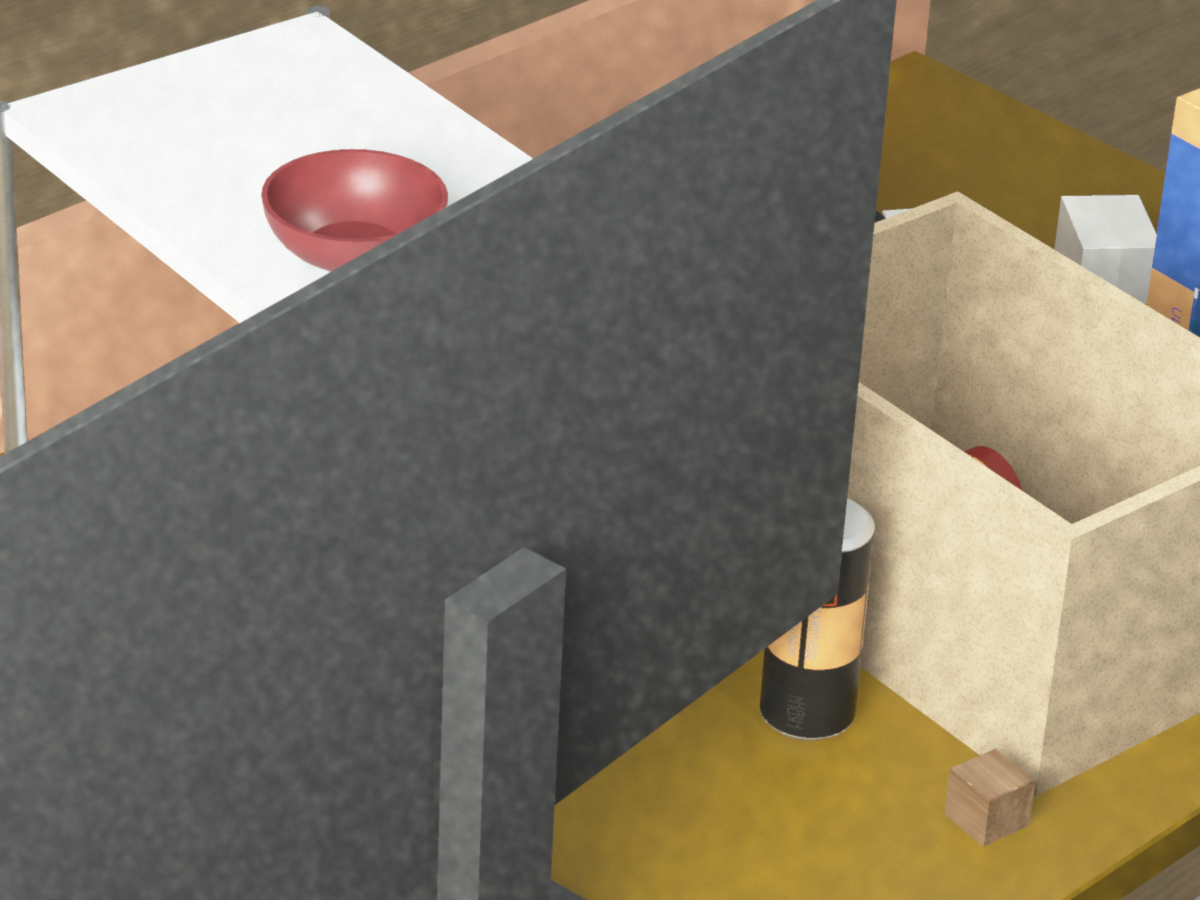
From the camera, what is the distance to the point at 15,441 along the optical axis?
2082 mm

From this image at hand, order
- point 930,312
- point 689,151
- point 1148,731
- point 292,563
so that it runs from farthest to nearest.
point 930,312
point 1148,731
point 689,151
point 292,563

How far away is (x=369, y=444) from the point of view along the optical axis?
1562 millimetres

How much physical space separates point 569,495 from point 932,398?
0.606 m

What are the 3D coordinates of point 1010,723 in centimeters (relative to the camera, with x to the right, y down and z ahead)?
(22.2, 14.8, 200.0)

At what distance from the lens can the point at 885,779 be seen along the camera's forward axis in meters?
2.010

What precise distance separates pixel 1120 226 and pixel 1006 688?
53.4 centimetres

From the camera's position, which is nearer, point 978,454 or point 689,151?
point 689,151

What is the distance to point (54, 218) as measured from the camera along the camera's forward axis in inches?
86.67

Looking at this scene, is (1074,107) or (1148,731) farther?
(1074,107)

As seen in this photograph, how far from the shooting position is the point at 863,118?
5.880 feet

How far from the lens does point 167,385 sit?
1435 millimetres

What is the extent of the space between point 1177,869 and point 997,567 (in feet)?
4.355

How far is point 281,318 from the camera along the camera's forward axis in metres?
1.478

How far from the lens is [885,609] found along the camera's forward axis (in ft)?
6.750

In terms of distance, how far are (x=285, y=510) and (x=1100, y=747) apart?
0.650 metres

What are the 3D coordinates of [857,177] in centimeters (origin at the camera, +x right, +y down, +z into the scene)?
(12.6, -13.3, 181.0)
